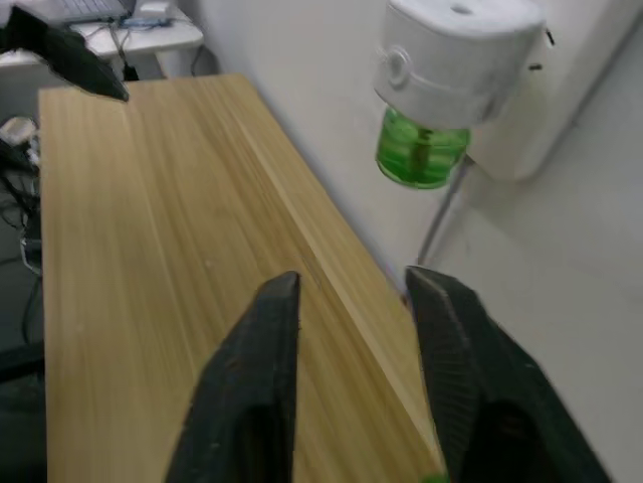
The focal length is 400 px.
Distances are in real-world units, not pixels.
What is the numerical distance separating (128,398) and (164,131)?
35.8 centimetres

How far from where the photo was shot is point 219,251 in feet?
1.29

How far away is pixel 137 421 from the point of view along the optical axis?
10.89 inches

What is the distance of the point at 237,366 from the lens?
0.211 feet

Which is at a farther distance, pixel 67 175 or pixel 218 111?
pixel 218 111

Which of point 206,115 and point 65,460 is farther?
point 206,115

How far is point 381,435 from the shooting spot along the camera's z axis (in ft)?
0.97

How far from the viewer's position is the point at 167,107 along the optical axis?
1.835ft

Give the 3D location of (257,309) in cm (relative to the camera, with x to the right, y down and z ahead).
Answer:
(-1.3, 1.4, 7.9)

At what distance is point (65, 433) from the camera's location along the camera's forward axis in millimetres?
264

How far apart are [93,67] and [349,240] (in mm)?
279

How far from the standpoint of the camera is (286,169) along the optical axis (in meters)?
0.50

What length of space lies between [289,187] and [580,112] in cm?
33.6

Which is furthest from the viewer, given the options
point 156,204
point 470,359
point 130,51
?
point 130,51

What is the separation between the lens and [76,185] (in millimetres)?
424

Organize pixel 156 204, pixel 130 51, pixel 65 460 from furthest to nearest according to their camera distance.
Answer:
pixel 130 51, pixel 156 204, pixel 65 460

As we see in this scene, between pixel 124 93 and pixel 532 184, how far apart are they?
0.26 meters

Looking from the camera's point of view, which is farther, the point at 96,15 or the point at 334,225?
the point at 96,15

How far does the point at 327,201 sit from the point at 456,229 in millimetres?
193

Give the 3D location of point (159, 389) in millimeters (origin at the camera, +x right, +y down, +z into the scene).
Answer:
(-124, 113, 292)

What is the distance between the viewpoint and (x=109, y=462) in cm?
25.7

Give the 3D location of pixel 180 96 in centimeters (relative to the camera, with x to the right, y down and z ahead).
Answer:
(-21.6, -21.6, 58.2)

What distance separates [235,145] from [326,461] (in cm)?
39.3
